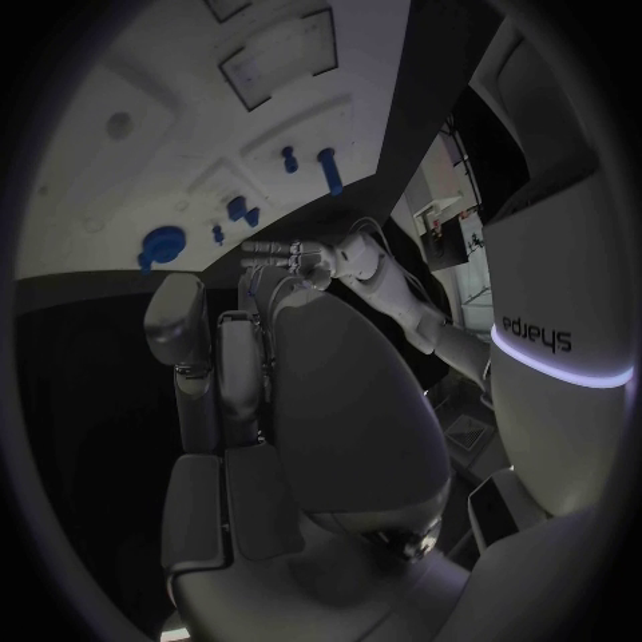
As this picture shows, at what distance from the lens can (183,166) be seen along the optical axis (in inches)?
4.52

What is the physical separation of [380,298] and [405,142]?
0.27m

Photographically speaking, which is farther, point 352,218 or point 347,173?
point 352,218

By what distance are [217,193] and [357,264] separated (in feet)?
0.89

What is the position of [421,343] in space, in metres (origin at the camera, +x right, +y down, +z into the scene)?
(0.305, 0.052, 0.471)

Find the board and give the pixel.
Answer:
(175, 147)

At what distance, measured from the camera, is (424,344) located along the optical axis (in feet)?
1.53

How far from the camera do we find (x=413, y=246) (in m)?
1.31

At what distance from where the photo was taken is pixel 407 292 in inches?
16.97

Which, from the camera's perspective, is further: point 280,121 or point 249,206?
point 249,206

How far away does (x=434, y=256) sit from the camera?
1582mm

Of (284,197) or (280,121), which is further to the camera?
(284,197)

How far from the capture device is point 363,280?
0.40 m

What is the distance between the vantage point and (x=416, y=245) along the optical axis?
4.346ft

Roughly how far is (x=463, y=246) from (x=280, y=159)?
1783 mm

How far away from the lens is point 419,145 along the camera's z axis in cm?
20.7

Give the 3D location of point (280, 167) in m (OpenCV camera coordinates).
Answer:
(-0.041, -0.140, 0.177)

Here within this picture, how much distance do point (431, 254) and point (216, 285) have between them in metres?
1.92
